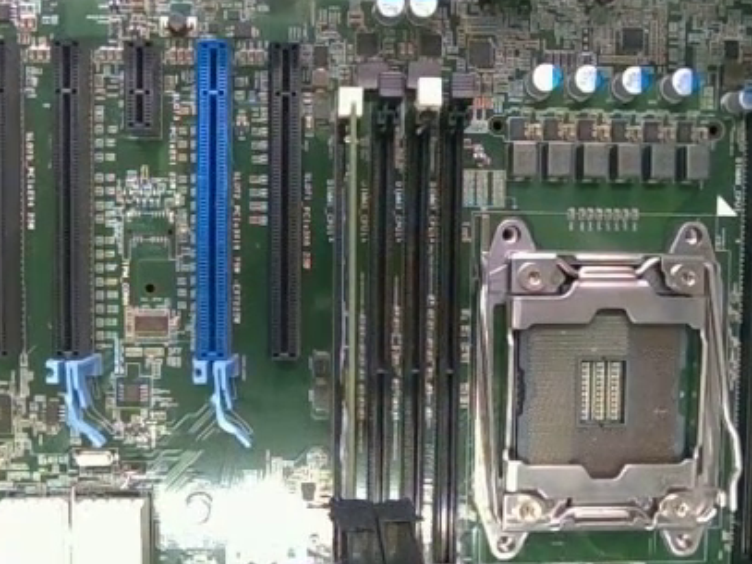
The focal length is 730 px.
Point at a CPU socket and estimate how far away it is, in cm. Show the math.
Position in the image: (601, 416)
Opposite edges: (602, 254), (607, 527)
Apparent size = sqrt((607 - 602)^2 + (527 - 254)^2) = 273 px
Actual size ≈ 8.3 cm
Distance from the camera = focal length * actual size / apparent size = 730 * 8.3 / 273 = 22.2 cm
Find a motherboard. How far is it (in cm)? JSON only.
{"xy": [254, 213], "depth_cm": 21.6}
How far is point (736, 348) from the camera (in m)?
0.224
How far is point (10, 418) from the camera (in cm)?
21.6
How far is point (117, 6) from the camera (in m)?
0.212
